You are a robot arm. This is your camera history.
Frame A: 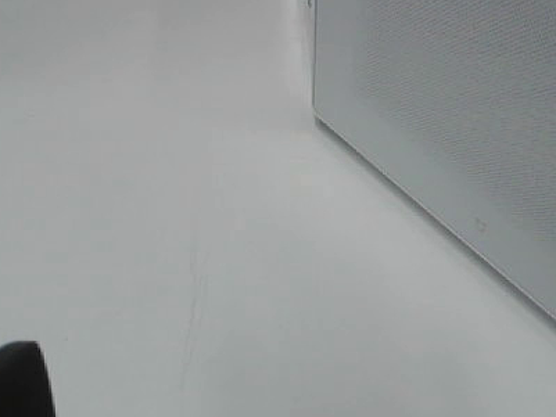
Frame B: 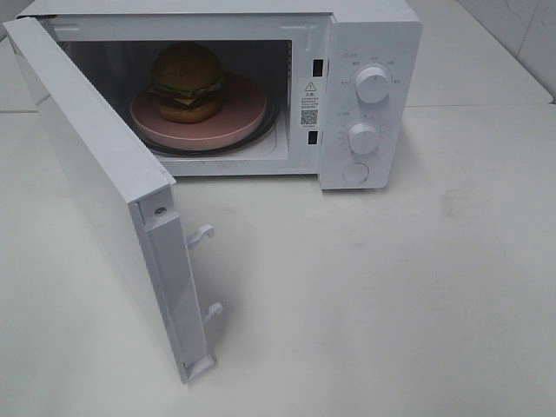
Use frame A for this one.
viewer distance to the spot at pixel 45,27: 66.6 cm
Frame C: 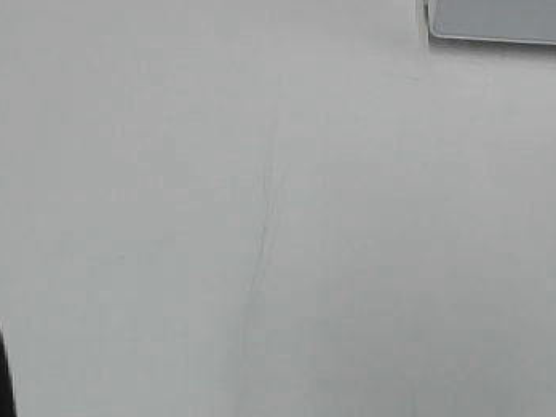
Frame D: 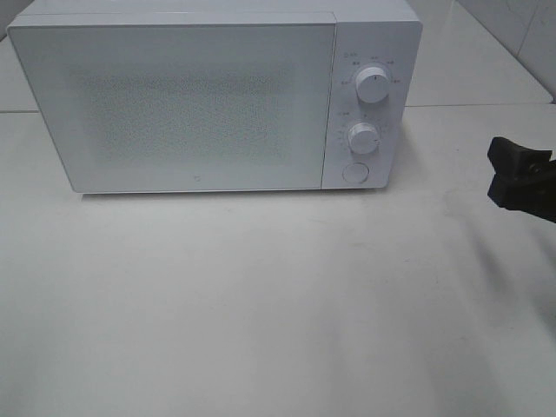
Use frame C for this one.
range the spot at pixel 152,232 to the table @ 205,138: 7.4 cm
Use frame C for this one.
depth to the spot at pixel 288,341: 40.2 cm
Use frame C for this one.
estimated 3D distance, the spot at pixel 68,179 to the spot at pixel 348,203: 16.5 cm
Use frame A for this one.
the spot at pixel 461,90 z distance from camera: 39.4 cm
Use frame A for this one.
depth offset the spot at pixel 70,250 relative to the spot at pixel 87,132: -8.2 cm
